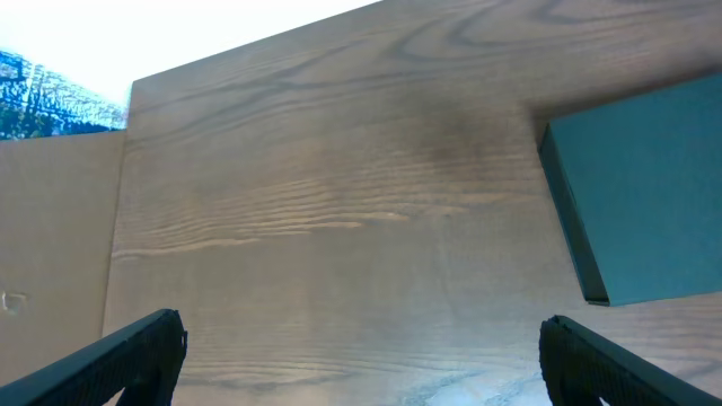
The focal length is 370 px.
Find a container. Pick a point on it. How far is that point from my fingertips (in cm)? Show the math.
Where the fingertips would meet: pixel (359, 332), depth ≈ 9.5 cm
Container: pixel (643, 193), depth ≈ 32.0 cm
Forward = object depth − fingertip depth = 32.0 − 9.5 = 22.5 cm
Right of the fingertips ≈ 24.8 cm
Down from the fingertips ≈ -4.2 cm
Distance = √(forward² + right² + down²) = √(22.5² + 24.8² + (-4.2)²) = 33.7 cm
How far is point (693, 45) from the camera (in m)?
0.414
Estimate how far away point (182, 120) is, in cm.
64.9
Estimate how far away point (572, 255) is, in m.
0.399
